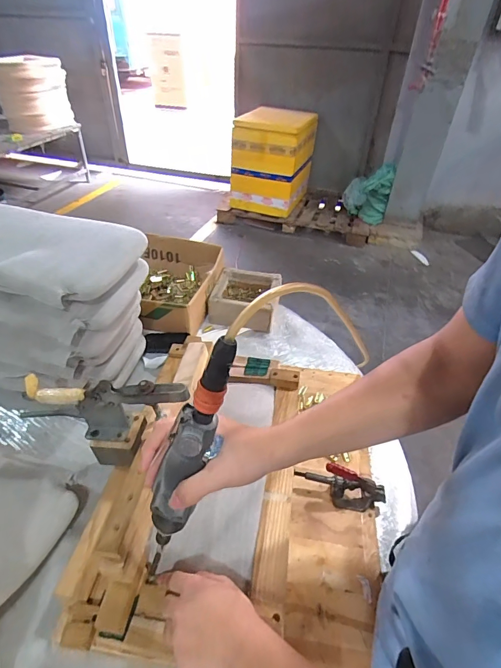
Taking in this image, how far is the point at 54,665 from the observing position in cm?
47.8

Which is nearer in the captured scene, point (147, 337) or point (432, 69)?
point (147, 337)

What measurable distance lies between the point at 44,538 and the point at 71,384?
0.840 feet

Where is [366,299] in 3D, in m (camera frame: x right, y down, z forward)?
(0.756, -0.227, 2.517)

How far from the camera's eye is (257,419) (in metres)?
0.700

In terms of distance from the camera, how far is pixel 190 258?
1.103 metres

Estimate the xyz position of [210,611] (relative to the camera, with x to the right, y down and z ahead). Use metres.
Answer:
(-0.044, 0.300, 0.414)

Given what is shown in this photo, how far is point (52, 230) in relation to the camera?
26.48 inches

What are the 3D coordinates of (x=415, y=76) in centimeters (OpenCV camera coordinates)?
(94.6, -147.9, 221.6)

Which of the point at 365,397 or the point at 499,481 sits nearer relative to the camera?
the point at 499,481

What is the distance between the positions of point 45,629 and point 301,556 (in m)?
0.367

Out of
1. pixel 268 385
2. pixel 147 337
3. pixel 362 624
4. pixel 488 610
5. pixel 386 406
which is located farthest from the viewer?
pixel 147 337

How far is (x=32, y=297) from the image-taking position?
0.592 metres

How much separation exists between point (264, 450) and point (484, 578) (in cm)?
20.6

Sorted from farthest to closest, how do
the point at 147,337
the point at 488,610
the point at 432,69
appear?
the point at 432,69
the point at 147,337
the point at 488,610

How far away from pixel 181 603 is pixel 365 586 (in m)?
0.275

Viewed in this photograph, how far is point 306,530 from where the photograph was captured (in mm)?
599

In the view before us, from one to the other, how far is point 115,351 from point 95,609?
42.8 cm

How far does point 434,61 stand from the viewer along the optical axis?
203.2 centimetres

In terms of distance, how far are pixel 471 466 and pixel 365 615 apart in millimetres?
317

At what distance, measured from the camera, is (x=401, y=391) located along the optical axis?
41.9 cm

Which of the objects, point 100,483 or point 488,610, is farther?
point 100,483

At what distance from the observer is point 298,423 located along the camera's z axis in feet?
1.386
